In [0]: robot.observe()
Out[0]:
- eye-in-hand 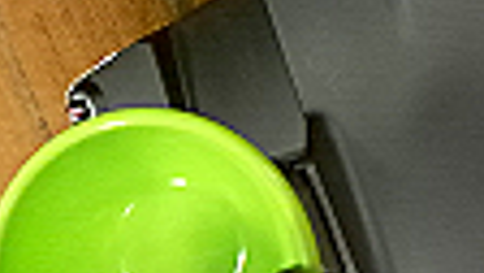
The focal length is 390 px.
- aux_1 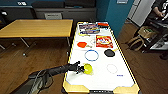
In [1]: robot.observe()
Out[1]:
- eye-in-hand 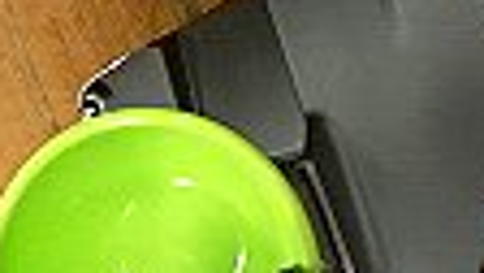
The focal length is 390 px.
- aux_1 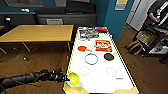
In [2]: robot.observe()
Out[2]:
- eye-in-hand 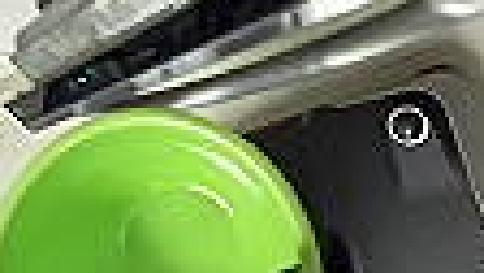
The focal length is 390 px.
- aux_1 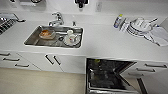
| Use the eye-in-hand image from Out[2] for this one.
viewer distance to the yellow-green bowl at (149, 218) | 21.7 centimeters |
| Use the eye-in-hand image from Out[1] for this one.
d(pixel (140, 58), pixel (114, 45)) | 41.5 centimeters |
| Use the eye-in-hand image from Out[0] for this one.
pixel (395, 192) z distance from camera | 43.1 centimeters |
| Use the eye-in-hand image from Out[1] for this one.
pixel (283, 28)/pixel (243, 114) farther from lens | pixel (243, 114) |
